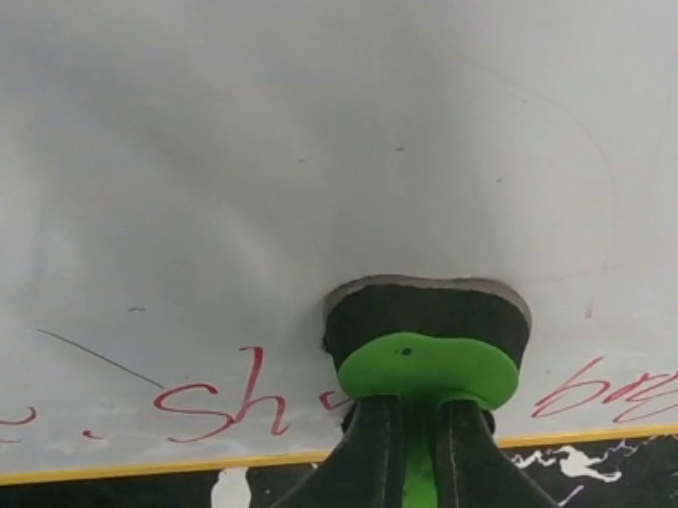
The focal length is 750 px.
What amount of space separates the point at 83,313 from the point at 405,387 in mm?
64

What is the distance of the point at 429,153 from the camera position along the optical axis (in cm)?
11.4

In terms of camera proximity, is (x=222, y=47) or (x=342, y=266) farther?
(x=342, y=266)

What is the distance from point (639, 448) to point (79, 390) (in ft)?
0.51

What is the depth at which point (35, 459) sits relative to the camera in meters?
0.20

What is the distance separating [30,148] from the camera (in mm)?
114

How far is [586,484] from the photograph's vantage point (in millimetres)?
219

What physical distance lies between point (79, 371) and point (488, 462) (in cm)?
10.2

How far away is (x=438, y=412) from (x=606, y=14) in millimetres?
66

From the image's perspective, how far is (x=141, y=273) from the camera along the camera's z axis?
5.44 inches

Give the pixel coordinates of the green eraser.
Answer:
(426, 366)

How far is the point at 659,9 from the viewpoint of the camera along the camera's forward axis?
0.10 m

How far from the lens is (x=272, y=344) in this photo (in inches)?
6.15

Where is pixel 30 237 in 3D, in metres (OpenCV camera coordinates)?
(-0.050, -0.002, 0.130)

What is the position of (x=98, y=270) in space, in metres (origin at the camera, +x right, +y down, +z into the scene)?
(-0.042, 0.003, 0.137)

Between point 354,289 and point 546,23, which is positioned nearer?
point 546,23

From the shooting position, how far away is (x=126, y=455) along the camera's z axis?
0.657 ft

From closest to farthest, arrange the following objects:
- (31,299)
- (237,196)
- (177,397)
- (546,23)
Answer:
1. (546,23)
2. (237,196)
3. (31,299)
4. (177,397)
